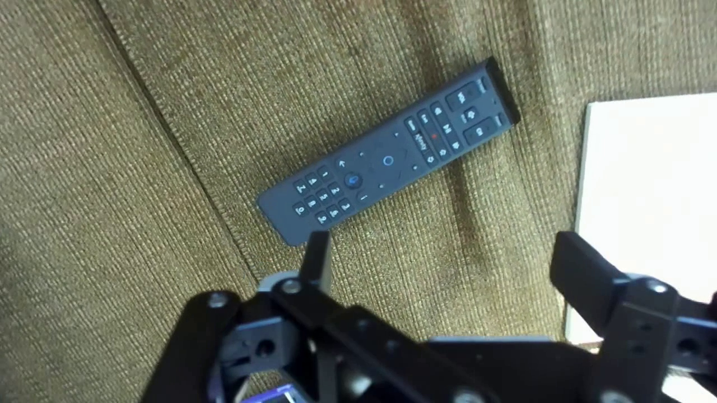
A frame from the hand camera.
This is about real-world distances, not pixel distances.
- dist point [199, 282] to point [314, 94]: 6.6 in.
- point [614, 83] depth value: 10.7 in.
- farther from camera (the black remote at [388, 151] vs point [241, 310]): The black remote at [388, 151].
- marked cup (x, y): No marked cup visible.
